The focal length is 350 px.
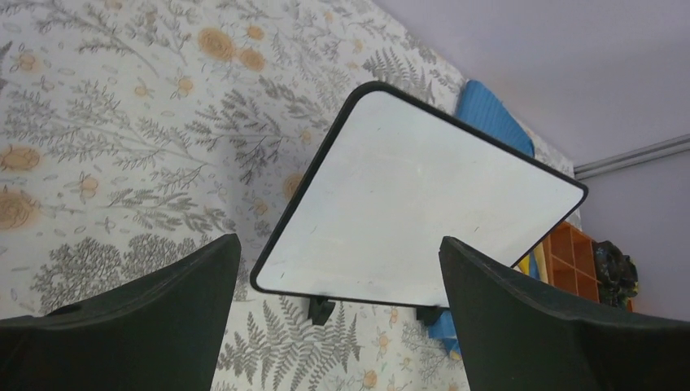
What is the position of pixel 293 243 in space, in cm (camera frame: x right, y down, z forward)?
(-4.4, 3.6, 28.6)

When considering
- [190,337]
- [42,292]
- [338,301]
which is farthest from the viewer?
[338,301]

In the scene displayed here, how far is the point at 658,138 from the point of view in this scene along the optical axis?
2.543 feet

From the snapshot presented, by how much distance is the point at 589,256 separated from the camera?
0.692 meters

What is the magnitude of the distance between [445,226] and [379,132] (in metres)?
0.133

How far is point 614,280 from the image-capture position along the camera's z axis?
674 millimetres

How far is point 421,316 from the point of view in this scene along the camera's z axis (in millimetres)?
435

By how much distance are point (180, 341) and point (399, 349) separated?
1.199 ft

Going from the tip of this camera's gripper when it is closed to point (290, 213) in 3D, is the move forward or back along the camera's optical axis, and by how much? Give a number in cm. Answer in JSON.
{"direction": "forward", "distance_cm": 11.5}

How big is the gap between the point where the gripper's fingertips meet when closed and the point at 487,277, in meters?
0.065

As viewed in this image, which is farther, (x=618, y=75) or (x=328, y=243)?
(x=618, y=75)

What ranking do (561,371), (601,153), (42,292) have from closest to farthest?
(561,371) < (42,292) < (601,153)

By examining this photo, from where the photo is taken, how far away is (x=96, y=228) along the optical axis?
27.2cm

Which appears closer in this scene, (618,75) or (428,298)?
(428,298)

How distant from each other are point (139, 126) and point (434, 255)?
0.989 ft

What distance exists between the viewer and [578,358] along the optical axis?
6.2 centimetres

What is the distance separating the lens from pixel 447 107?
0.612m

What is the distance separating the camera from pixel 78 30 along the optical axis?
11.86 inches

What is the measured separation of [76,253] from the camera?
10.27 inches

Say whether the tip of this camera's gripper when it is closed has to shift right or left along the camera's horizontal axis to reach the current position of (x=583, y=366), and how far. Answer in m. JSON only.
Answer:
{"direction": "right", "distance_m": 0.044}

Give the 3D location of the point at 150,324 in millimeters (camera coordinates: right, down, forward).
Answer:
(-45, 29, 80)

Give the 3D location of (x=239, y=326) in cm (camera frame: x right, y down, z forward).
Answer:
(-9.7, 11.5, 31.5)

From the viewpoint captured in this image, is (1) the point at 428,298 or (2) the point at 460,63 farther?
(2) the point at 460,63

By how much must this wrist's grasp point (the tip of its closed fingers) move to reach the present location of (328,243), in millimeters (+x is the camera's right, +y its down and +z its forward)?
(-13, 19, 149)

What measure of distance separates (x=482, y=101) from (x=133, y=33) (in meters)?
0.550

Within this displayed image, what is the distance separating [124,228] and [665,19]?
0.772 metres

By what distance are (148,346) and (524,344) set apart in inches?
3.40
